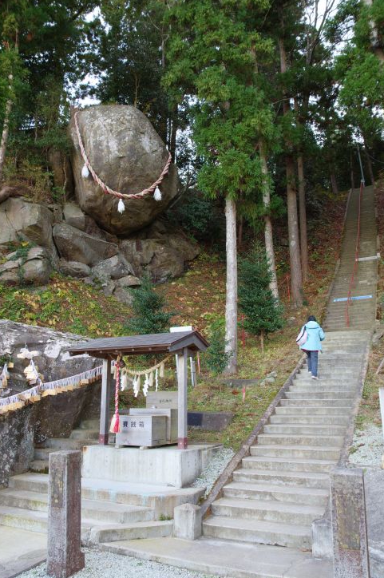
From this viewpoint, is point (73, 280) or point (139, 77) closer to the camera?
point (73, 280)

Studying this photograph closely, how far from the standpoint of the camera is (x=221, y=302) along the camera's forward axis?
58.4 feet

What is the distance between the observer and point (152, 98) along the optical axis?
67.8 feet

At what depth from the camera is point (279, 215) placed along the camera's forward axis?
15.9m

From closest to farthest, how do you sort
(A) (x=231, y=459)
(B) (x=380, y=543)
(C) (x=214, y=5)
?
1. (B) (x=380, y=543)
2. (A) (x=231, y=459)
3. (C) (x=214, y=5)

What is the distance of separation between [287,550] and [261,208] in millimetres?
10854

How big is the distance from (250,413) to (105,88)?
17998 mm

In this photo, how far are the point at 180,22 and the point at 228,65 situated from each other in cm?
206

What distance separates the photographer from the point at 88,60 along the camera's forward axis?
20580 millimetres

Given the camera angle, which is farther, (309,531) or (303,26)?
(303,26)

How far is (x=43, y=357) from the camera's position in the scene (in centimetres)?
905

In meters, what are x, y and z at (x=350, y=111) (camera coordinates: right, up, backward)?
(5.04, 5.67, -13.49)

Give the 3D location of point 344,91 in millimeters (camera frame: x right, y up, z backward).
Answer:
(4675, 6060, -12950)

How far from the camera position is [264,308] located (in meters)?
13.0

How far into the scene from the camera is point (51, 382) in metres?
8.35

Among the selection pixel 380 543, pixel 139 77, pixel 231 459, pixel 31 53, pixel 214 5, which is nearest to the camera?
pixel 380 543

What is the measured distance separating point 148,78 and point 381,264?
45.5ft

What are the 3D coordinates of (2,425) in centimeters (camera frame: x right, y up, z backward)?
(-331, -239, -751)

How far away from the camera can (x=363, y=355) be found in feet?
35.2

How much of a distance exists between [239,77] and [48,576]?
14.3 meters

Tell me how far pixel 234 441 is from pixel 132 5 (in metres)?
21.1

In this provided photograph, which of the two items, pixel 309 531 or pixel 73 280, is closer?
pixel 309 531

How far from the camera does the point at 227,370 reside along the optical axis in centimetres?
1168
